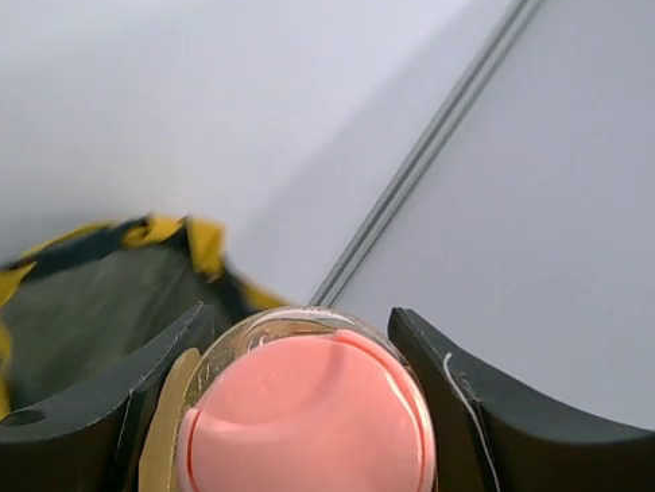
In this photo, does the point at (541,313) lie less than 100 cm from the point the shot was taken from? yes
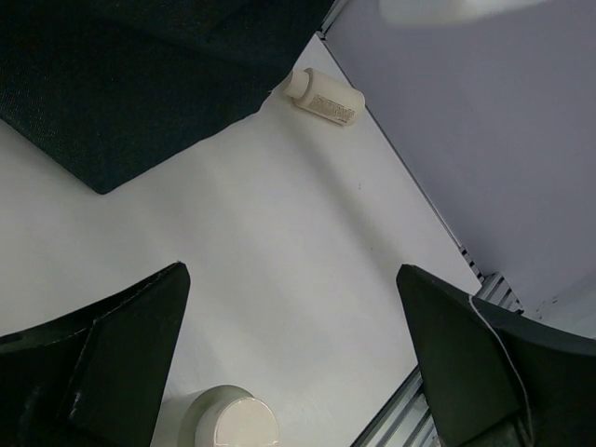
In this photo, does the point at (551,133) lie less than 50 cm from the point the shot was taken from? no
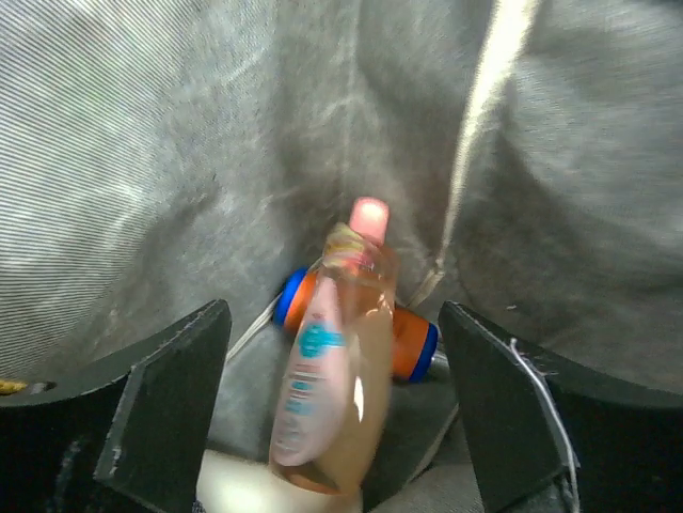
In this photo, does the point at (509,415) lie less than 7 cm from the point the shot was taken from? no
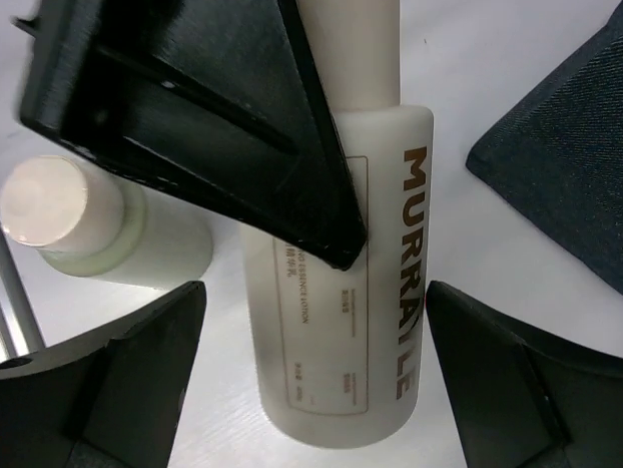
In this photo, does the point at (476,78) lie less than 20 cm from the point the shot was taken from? no
